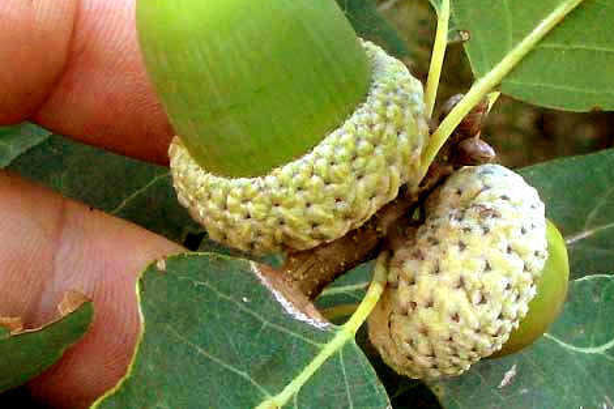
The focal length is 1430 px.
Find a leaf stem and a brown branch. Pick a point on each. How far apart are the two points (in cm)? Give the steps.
Leaf stem: pixel (438, 54), depth ~ 12.3 cm
Brown branch: pixel (388, 216), depth ~ 12.2 cm
Gap in the image plane ~ 1.4 cm
Depth gap = 12.3 - 12.2 = 0.1 cm
Straight-line distance = sqrt(gap in the image plane**2 + depth gap**2) = sqrt(1.4**2 + 0.1**2) = 1.4 cm
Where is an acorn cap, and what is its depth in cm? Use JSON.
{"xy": [316, 174], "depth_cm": 11.2}
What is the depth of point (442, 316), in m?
0.12
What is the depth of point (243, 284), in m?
0.11
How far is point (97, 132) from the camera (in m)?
0.16
